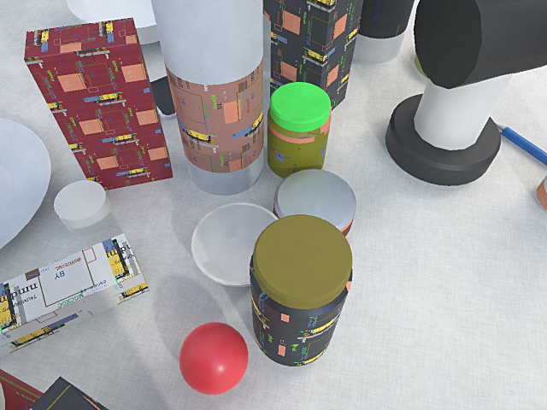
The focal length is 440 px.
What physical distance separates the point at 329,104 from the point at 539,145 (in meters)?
0.29

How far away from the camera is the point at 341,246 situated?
29.6 cm

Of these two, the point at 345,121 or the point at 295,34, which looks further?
the point at 345,121

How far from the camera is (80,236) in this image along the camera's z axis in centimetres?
46.0

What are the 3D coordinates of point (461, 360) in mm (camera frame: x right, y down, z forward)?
(167, 139, 392)

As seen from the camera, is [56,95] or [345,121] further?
[345,121]

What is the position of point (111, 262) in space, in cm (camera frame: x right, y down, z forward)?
(-14.7, 5.2, 40.0)

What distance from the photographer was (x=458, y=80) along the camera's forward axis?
39.3cm

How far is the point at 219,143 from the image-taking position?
1.390 feet

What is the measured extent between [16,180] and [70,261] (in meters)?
0.16

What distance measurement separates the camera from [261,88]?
0.41m

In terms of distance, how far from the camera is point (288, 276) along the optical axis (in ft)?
0.93

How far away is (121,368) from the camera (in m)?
0.38

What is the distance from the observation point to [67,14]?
694 mm

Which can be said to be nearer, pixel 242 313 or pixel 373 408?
pixel 373 408

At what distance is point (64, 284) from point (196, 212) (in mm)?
149

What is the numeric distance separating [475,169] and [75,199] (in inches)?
16.78
